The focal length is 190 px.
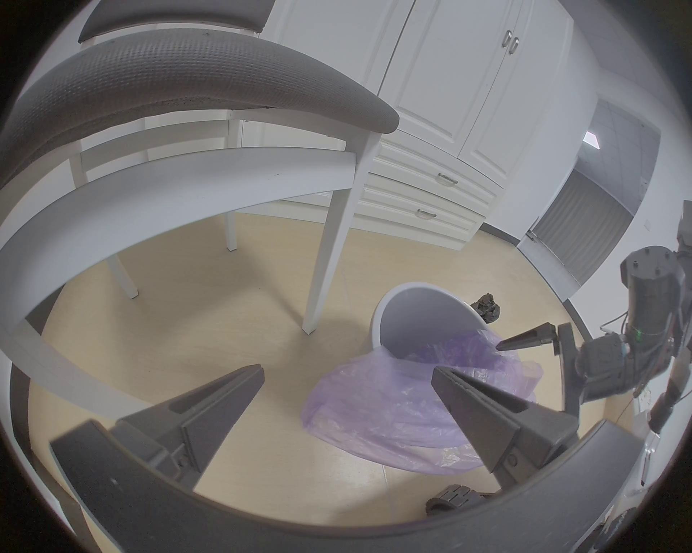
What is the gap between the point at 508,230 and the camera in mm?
1684

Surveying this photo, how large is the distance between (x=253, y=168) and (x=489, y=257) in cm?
159.0

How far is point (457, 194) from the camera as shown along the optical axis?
0.74 m

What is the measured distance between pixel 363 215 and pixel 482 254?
3.289ft

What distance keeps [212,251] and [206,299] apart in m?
0.19

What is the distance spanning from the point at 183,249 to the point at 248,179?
59.9cm

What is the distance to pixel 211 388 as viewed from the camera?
0.06 metres

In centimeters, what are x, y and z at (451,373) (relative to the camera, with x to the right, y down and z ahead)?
(5.3, 4.8, 8.0)

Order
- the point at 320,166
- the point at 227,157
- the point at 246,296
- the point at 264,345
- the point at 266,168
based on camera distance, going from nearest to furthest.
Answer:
the point at 227,157 → the point at 266,168 → the point at 320,166 → the point at 264,345 → the point at 246,296

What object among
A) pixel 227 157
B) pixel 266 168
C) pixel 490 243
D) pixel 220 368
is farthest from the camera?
pixel 490 243

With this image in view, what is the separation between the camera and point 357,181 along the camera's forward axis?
194 mm

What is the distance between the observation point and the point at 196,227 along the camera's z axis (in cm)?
56.2

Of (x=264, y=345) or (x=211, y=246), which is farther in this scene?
(x=211, y=246)

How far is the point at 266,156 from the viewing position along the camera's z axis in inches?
3.95

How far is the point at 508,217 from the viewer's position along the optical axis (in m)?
1.55

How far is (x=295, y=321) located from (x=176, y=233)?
555 millimetres

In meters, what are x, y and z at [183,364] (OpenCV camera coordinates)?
(-0.335, 0.179, 0.288)

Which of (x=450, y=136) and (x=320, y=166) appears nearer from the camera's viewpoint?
(x=320, y=166)

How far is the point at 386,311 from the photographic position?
10.38 inches

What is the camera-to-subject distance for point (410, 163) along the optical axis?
2.041ft

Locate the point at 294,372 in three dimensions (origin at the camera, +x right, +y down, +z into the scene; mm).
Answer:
(-108, 199, 361)

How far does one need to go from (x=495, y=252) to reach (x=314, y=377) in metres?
1.72

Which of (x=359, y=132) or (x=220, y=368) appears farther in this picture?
(x=220, y=368)
